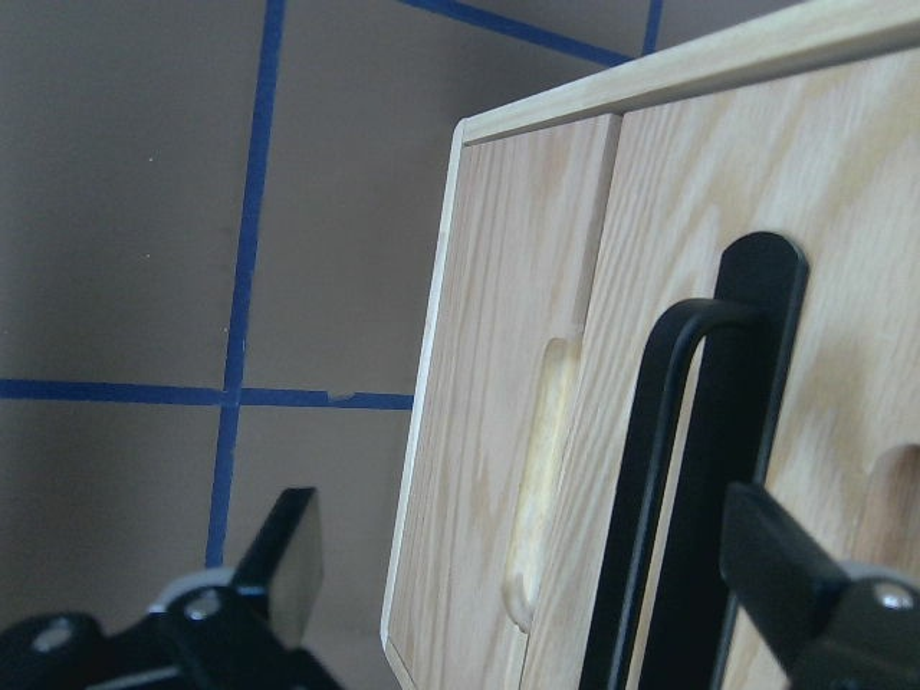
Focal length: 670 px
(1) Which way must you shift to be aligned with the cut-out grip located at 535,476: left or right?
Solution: right
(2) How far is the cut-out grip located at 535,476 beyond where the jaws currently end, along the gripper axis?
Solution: 123 mm
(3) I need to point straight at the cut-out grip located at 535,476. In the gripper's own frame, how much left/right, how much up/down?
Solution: right 13 mm / down 45 mm
